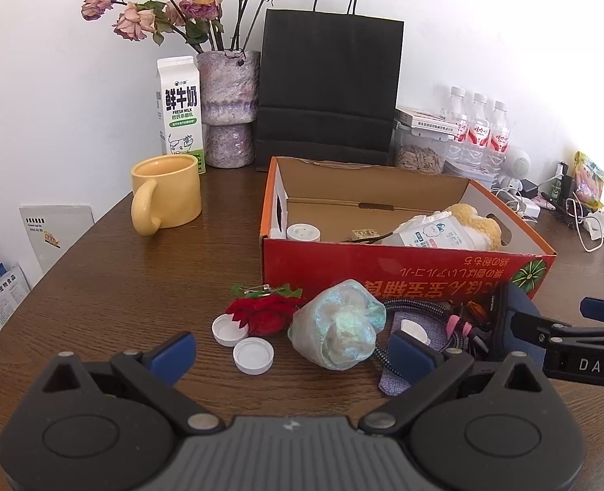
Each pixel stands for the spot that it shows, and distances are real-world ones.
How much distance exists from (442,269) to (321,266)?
0.111 meters

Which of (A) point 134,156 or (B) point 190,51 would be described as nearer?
(B) point 190,51

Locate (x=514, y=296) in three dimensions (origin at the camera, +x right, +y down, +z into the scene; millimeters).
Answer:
(198, 45, 226)

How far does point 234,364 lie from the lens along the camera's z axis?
21.1 cm

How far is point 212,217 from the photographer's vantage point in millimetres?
405

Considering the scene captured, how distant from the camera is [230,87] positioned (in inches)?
19.17

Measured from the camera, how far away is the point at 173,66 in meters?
0.437

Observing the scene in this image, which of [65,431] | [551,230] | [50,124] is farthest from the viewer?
[50,124]

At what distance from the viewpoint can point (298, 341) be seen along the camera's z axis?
8.04 inches

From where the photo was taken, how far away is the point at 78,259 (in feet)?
0.987

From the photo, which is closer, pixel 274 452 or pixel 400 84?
pixel 274 452

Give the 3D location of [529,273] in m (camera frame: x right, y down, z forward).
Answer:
(0.250, 0.027, 0.261)

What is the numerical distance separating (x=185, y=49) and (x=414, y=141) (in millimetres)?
532

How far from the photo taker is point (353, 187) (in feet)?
1.464

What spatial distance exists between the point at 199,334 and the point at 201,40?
507 mm

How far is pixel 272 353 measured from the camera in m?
0.212

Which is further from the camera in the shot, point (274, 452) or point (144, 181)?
point (144, 181)

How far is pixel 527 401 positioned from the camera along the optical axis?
0.172ft

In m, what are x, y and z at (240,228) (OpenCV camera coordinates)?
(-0.079, -0.022, 0.384)

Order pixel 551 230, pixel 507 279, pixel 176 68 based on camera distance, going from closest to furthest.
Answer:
pixel 507 279 → pixel 176 68 → pixel 551 230

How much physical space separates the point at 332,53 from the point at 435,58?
0.854 feet

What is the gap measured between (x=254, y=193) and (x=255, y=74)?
24.1 cm

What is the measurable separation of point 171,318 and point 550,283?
19.23 inches
